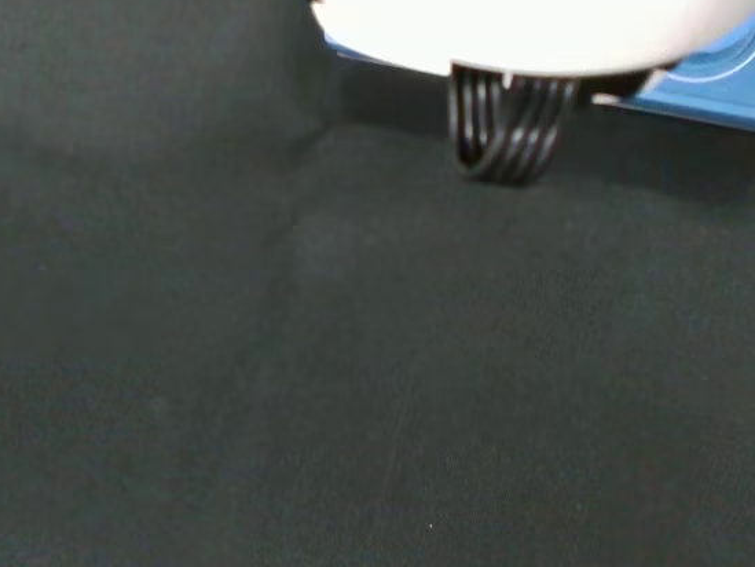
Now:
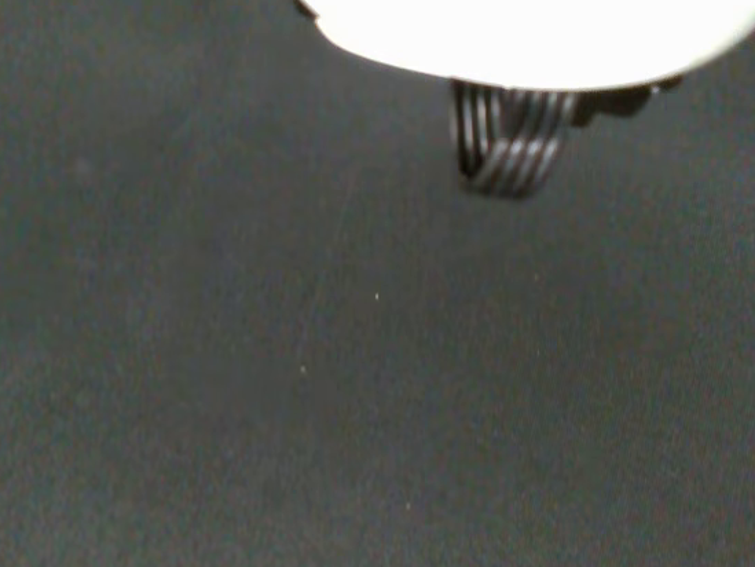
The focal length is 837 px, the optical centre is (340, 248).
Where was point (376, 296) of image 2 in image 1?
[441, 531]
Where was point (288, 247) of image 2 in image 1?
[357, 481]
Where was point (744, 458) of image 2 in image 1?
out of view
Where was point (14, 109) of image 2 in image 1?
[107, 351]
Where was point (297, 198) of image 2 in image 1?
[364, 434]
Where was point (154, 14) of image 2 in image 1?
[232, 263]
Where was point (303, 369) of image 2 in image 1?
out of view
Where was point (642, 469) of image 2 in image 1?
out of view
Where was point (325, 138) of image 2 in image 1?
[387, 376]
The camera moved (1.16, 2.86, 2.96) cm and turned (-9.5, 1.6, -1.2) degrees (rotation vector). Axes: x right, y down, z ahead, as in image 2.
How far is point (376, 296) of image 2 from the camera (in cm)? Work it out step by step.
Match in image 1: (441, 531)
Lens distortion: small
Corrected for the turn = (441, 531) rotated by (9.5, -1.6, 1.2) degrees = (409, 384)
Parallax in y = 384 − 296 = 88 px
Pixels from centre = 384 − 248 = 136 px
Depth = (focal length × move down − pixels from centre × move ahead) / parallax = (837 × 2.86 − 136 × 2.96) / 88 = (2393.82 − 402.56) / 88 = 1991.26 / 88 = 22.6 cm
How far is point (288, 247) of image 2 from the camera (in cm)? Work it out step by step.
Match in image 1: (357, 481)
Lens distortion: small
Corrected for the turn = (357, 481) rotated by (9.5, -1.6, 1.2) degrees = (330, 337)
Parallax in y = 337 − 247 = 90 px
Pixels from centre = 337 − 248 = 89 px
Depth = (focal length × move down − pixels from centre × move ahead) / parallax = (837 × 2.86 − 89 × 2.96) / 90 = (2393.82 − 263.44) / 90 = 2130.38 / 90 = 23.7 cm
